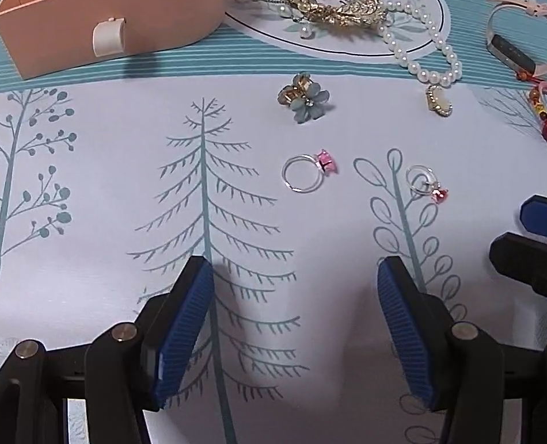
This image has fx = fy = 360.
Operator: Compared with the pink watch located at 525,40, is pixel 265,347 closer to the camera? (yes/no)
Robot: Yes.
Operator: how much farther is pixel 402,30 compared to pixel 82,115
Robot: Approx. 4.9 centimetres.
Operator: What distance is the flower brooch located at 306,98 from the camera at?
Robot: Approx. 15.7 centimetres.
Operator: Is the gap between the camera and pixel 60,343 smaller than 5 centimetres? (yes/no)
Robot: No.
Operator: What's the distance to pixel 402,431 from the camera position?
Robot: Approx. 11.6 centimetres.
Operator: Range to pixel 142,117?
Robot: Approx. 15.8 centimetres.
